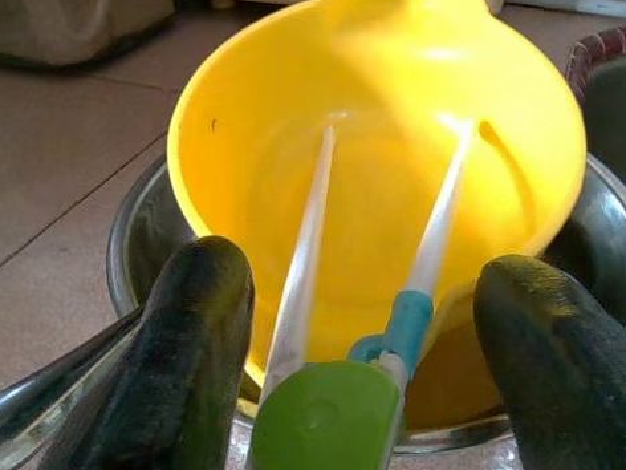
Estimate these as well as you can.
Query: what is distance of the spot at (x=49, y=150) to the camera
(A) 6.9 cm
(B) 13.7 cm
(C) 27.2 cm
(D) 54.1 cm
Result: (C) 27.2 cm
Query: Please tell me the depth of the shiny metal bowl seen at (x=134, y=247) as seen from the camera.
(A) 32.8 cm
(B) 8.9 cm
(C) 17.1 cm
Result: (C) 17.1 cm
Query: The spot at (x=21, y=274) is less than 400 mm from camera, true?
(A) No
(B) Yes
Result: (B) Yes
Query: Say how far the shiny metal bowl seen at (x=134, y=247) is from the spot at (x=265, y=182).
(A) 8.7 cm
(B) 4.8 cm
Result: (B) 4.8 cm
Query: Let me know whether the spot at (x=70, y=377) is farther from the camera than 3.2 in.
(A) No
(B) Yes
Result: (B) Yes
